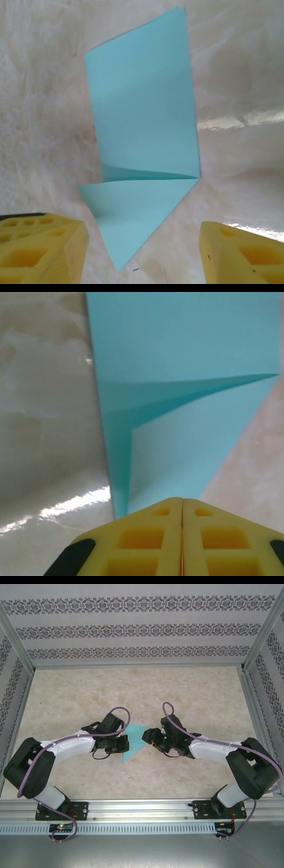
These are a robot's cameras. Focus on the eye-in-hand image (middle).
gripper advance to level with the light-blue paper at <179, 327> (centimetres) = 5
